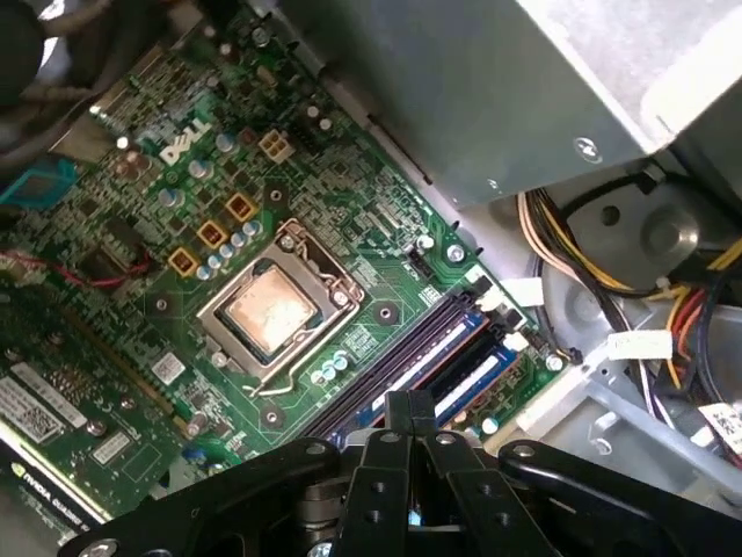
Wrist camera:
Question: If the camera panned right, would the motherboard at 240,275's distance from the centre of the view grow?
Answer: yes

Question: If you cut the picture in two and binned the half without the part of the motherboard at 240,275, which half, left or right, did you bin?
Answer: right

